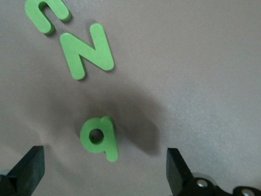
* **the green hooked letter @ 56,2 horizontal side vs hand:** left
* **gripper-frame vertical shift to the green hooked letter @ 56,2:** 4.5 in up
